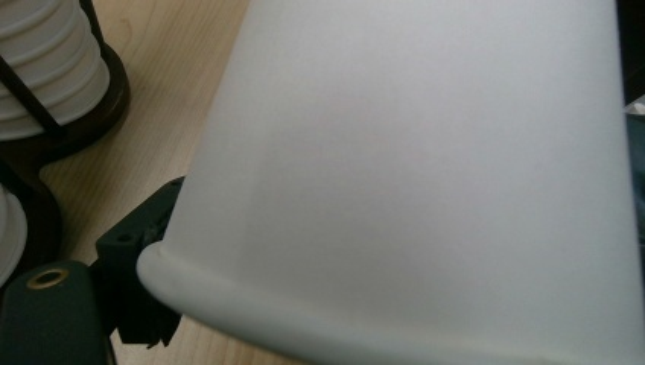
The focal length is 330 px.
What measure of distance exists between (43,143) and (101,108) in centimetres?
3.5

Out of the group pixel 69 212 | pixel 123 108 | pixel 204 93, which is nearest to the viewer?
pixel 69 212

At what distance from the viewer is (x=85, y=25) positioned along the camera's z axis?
174mm

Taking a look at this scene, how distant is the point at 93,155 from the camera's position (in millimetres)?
189

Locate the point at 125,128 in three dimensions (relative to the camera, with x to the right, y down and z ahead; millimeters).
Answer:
(-122, -34, 203)

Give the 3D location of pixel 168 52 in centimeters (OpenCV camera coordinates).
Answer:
(-11.4, -9.6, 24.1)

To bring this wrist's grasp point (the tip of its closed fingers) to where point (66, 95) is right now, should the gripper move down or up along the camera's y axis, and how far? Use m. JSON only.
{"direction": "up", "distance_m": 0.048}

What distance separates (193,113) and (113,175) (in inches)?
2.49

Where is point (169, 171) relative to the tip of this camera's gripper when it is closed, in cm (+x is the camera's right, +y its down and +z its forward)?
(-10.1, -0.9, 8.4)

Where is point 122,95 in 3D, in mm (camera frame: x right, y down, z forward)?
(-124, -54, 203)

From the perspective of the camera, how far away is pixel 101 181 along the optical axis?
0.18m

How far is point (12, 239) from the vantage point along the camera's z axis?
0.459ft

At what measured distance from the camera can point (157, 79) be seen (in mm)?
227

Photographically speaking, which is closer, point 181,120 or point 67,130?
point 67,130

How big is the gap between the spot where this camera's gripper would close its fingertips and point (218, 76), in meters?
0.17

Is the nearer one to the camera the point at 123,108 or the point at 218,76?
the point at 123,108

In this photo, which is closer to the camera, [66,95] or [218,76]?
[66,95]

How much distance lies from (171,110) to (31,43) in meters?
0.08

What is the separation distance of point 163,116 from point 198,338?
13.7cm

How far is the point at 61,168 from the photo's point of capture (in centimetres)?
18.2

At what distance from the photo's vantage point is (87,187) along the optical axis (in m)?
0.18

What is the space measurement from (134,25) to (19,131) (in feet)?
0.41

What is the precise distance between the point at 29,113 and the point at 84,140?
0.091 ft

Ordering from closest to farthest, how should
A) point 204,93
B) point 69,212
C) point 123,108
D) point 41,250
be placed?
point 41,250 < point 69,212 < point 123,108 < point 204,93

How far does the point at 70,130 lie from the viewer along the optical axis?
18.1 centimetres

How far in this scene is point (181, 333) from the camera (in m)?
0.15
